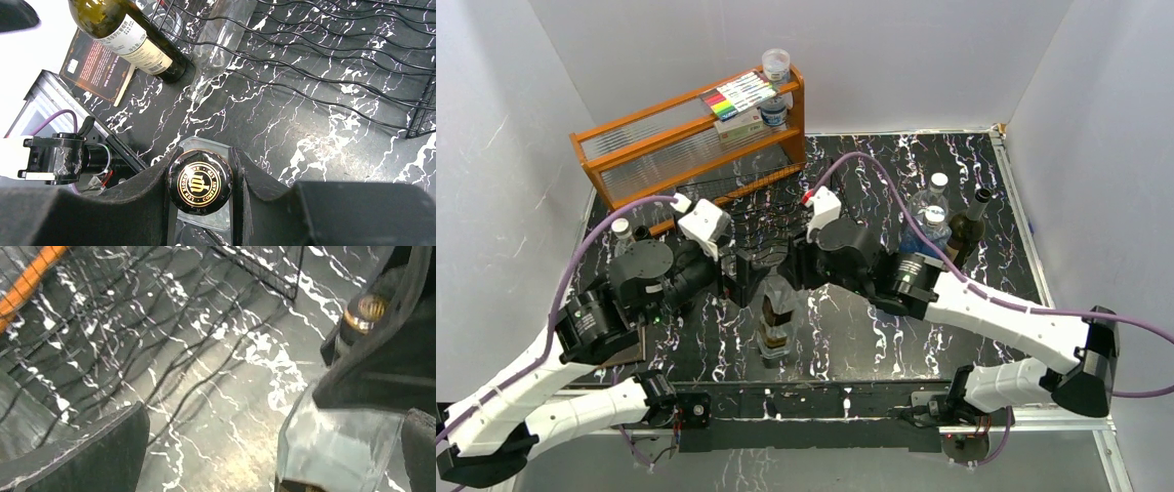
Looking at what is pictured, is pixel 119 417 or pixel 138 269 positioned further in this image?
pixel 138 269

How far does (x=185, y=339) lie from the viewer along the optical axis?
1.723 feet

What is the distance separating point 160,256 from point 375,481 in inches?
16.98

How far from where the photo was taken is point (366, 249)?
0.570m

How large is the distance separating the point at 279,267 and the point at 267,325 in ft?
0.297

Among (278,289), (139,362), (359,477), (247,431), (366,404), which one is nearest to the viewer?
(366,404)

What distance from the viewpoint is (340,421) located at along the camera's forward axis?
0.239m

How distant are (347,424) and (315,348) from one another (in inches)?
11.10

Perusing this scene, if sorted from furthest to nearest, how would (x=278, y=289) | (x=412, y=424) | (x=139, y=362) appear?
(x=278, y=289), (x=139, y=362), (x=412, y=424)

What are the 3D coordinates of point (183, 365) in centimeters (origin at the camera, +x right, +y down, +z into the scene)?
(-3.7, -0.4, 51.1)

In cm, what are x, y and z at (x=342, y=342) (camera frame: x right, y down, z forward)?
(6.7, -1.4, 22.1)

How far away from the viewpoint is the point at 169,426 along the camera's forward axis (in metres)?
0.481

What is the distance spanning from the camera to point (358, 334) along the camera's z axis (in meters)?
0.206

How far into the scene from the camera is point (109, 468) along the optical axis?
12.3 centimetres

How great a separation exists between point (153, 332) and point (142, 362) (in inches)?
1.65

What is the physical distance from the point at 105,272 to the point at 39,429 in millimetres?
232

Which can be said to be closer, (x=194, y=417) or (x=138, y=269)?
(x=194, y=417)

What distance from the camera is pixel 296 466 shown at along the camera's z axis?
0.846 ft

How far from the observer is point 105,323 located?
0.539 meters

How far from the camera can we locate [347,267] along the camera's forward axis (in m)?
0.559

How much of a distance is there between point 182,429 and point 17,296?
257 millimetres

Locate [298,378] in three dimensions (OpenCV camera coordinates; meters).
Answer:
(0.095, 0.011, 0.496)
